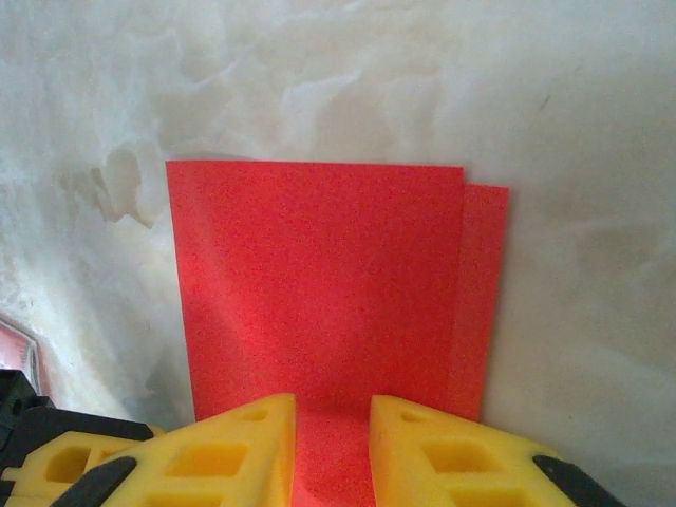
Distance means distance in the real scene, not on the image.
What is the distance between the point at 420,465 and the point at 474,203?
4.2cm

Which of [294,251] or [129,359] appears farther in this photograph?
[129,359]

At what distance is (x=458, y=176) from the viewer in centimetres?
7.1

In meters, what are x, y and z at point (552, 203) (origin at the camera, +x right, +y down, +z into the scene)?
(0.033, -0.008, 0.063)

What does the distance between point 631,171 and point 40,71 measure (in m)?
0.21

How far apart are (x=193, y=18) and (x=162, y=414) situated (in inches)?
5.55

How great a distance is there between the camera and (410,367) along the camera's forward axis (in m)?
0.08

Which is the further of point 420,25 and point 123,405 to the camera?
point 123,405

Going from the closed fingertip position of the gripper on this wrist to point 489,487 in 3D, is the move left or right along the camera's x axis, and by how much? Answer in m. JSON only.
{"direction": "right", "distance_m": 0.020}

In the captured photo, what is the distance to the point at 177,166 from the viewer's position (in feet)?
0.40

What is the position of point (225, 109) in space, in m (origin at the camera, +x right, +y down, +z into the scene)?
(-0.029, -0.038, 0.105)

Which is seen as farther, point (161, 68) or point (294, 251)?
point (161, 68)

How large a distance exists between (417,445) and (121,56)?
0.464 feet

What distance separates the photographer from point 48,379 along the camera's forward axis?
260 mm

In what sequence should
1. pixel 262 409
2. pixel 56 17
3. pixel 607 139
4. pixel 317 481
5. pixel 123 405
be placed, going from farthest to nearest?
pixel 123 405
pixel 56 17
pixel 317 481
pixel 262 409
pixel 607 139

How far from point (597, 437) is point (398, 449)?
0.03 metres

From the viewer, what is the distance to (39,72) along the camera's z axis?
0.17m

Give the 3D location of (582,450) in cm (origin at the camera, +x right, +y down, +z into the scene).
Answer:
(4.0, 3.1, 6.7)

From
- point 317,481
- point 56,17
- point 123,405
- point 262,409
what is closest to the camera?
point 262,409

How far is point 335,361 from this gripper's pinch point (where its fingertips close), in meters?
0.01

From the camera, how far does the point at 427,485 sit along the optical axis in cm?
5.7

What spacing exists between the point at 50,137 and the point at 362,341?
0.18m

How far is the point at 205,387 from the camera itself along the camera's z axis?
0.445ft

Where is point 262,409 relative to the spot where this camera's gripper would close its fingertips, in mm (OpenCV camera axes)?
(-15, -6, -12)

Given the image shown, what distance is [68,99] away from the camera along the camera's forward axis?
16.3 centimetres

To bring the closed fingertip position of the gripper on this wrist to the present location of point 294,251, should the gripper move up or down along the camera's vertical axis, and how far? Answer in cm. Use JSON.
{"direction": "up", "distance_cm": 3.7}

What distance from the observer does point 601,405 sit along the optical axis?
0.06 metres
